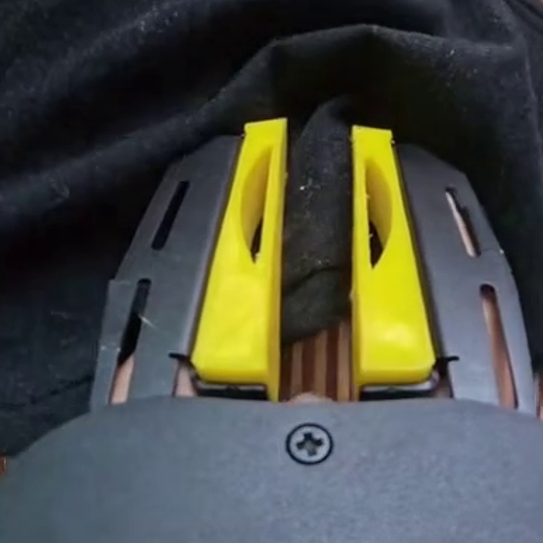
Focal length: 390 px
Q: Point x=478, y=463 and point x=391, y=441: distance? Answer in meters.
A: 0.016
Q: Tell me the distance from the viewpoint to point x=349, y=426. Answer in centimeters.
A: 6.8
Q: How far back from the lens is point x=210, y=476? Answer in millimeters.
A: 66
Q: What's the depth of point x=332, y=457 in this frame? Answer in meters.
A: 0.066
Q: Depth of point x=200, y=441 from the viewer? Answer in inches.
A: 2.7
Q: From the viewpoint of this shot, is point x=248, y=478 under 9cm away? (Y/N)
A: Y.
